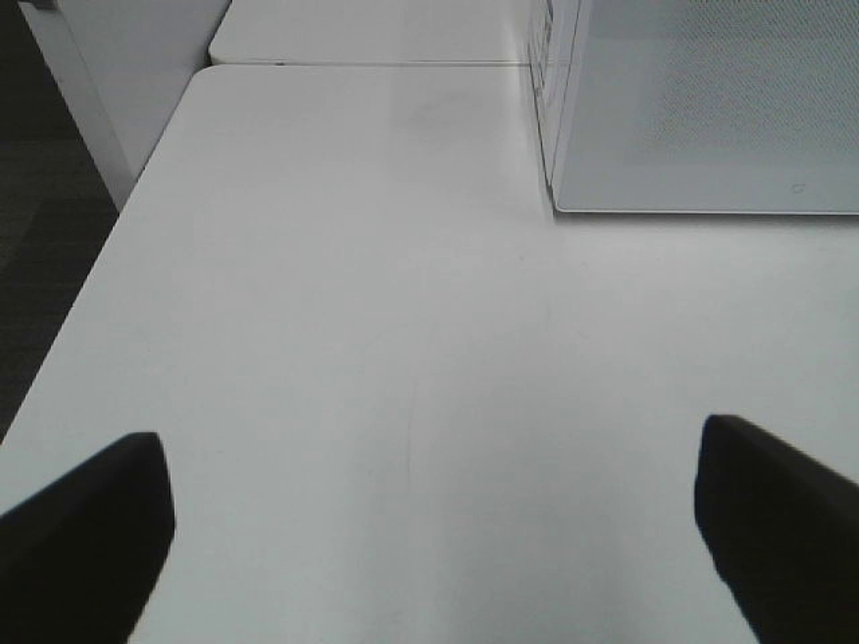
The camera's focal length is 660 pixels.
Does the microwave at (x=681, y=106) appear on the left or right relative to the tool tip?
right
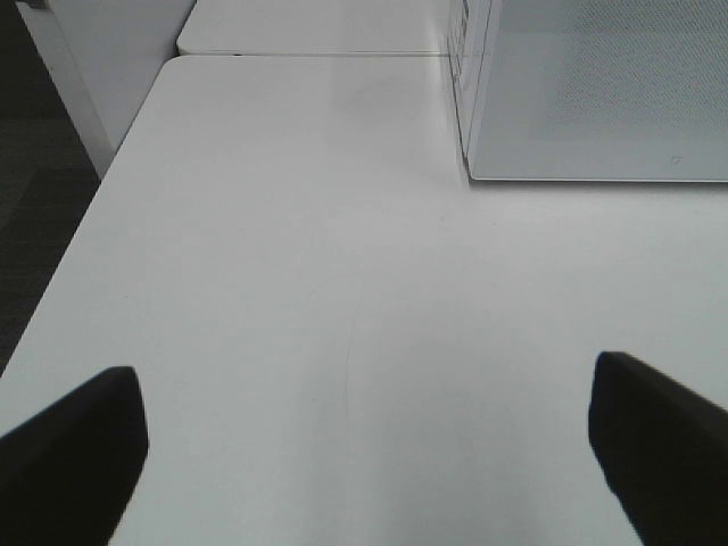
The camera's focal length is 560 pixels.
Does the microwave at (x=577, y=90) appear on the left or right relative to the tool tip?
right
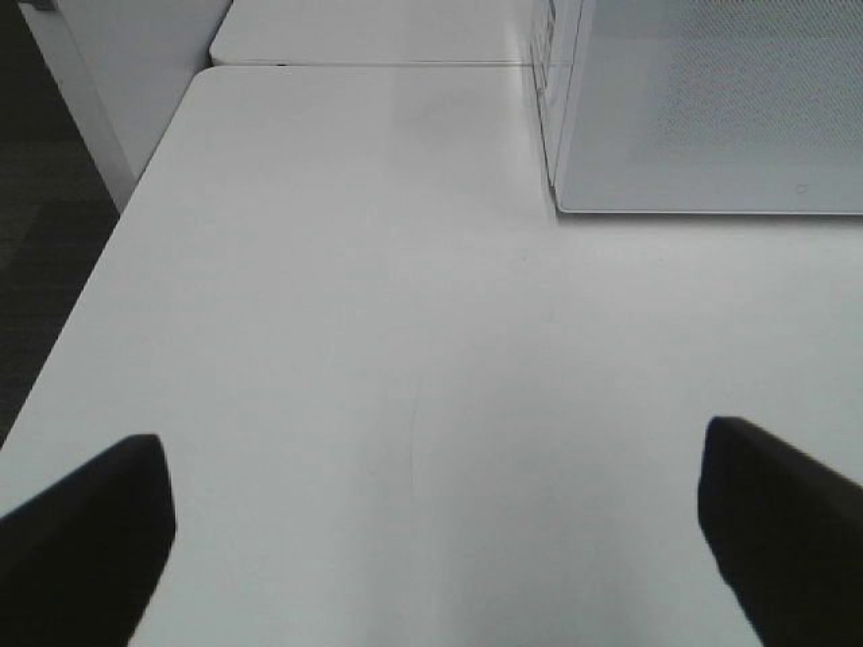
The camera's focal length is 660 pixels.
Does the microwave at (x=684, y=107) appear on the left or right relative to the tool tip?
right
